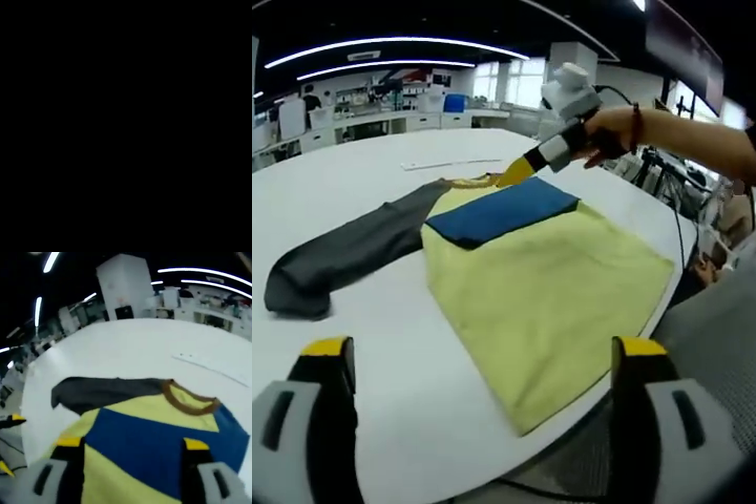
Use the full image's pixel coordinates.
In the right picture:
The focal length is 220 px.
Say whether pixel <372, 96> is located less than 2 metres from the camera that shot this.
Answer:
No
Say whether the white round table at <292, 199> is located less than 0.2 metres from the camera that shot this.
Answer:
No
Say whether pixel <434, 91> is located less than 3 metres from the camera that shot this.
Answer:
Yes
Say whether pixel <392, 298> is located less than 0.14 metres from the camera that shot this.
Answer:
No
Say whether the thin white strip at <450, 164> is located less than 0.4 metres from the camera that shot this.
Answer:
No
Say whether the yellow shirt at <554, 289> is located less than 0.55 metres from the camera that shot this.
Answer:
Yes
